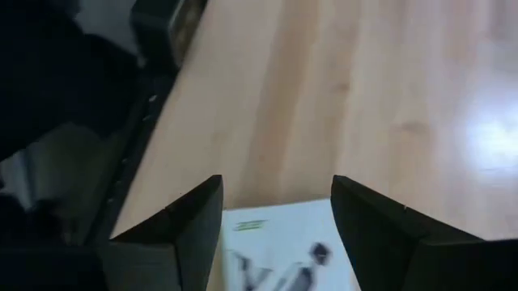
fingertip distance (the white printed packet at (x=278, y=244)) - 7.4 cm
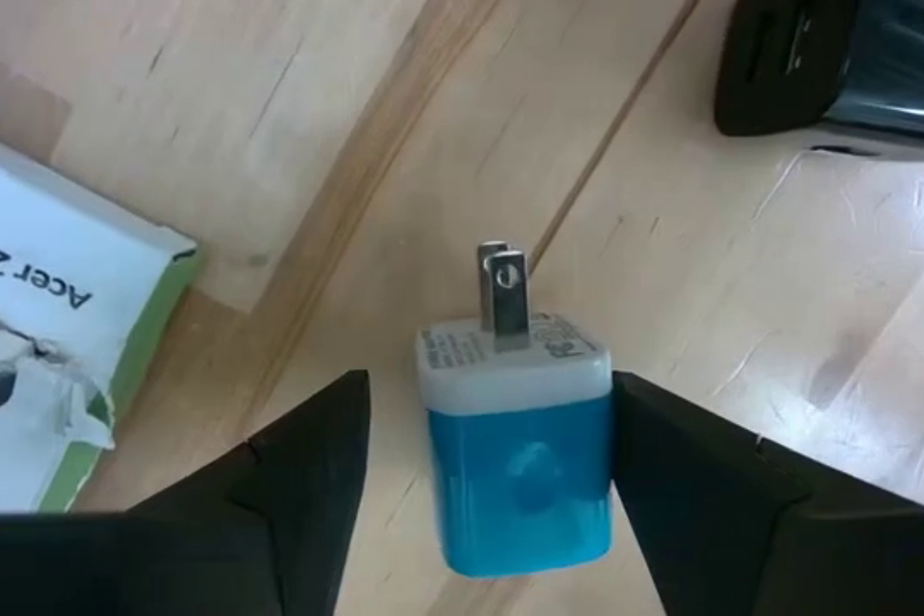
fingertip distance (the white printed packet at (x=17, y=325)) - 8.2 cm
